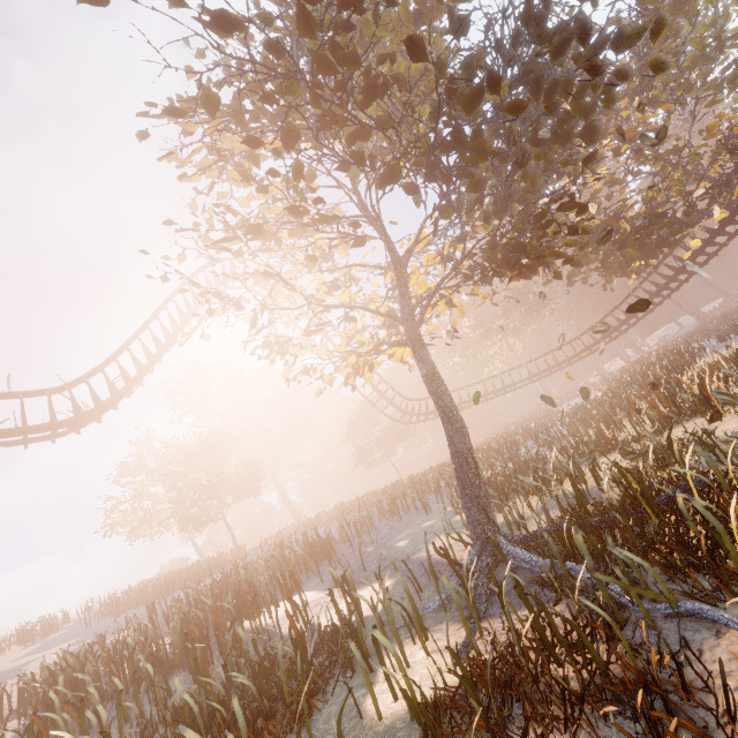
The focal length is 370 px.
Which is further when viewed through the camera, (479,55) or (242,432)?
(242,432)

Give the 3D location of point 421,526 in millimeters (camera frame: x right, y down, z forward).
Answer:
(1872, 5615, 13164)

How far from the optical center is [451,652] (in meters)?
3.73

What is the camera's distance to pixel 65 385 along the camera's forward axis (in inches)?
576

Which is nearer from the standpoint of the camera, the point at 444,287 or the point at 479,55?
the point at 479,55

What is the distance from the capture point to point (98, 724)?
6.27 m

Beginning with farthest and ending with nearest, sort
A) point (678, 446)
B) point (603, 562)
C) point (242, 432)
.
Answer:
point (242, 432) → point (678, 446) → point (603, 562)

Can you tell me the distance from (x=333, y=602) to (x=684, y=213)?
2302cm

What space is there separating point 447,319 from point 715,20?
3936 centimetres

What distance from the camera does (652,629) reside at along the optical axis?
378 cm

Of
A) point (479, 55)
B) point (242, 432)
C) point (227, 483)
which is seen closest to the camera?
point (479, 55)

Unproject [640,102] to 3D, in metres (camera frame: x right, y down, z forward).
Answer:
(4.58, -4.50, 6.23)

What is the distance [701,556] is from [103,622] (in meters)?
30.6

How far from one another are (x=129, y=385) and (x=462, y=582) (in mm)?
16481

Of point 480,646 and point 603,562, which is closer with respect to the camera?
point 480,646

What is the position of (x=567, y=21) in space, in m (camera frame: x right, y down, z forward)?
(3.56, -6.22, 6.61)

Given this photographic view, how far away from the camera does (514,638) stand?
3893mm

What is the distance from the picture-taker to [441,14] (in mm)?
10398

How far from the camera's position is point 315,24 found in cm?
564

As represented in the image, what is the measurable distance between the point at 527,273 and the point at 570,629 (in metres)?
9.69

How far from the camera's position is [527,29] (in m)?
6.71

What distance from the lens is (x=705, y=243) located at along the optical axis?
22.0 m

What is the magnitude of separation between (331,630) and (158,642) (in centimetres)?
544
